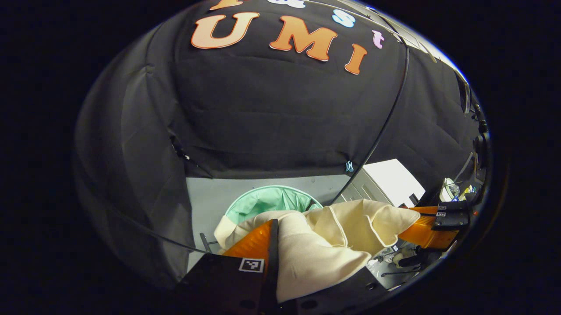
Guess how far the spot at <335, 79> is from the lens.
=> ~25.0 in.
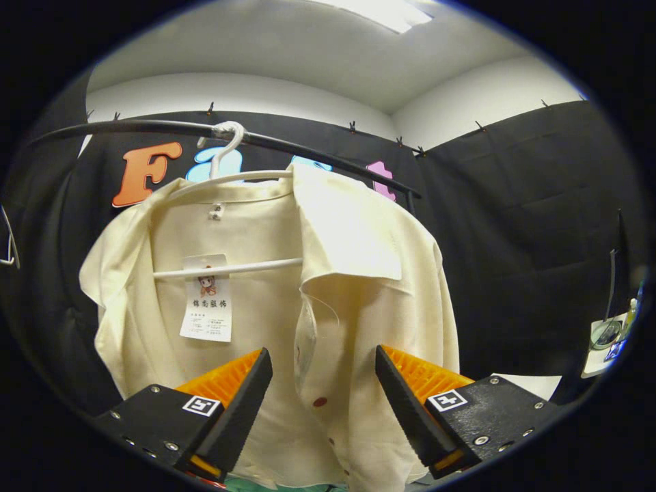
Guess how far the spot at <191, 112> is from the lens.
=> ~30.0 in.
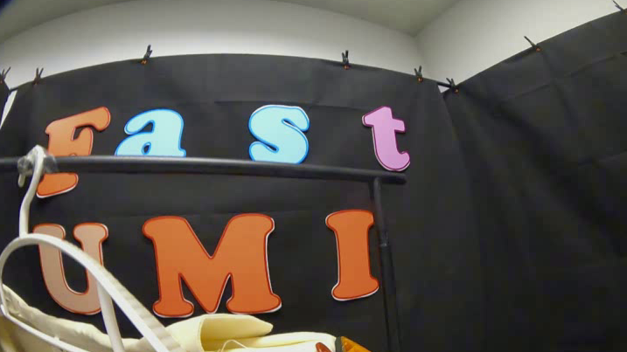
Guess how far the black rail seen at <204, 167> is from the lens.
=> ~10.5 in.
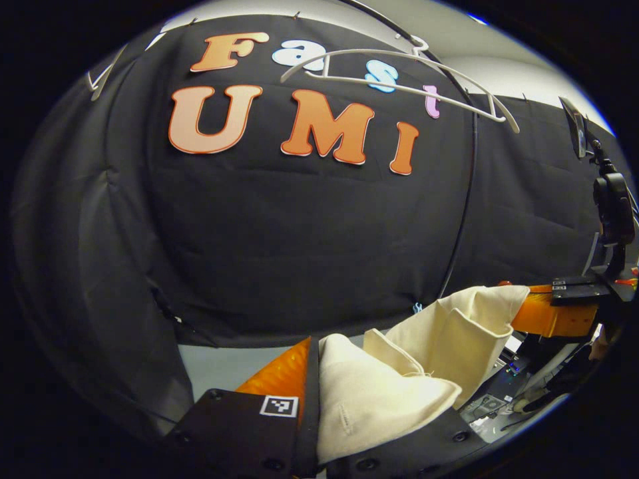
Guess how far the spot at <293, 168> is from the lens.
=> ~27.8 in.
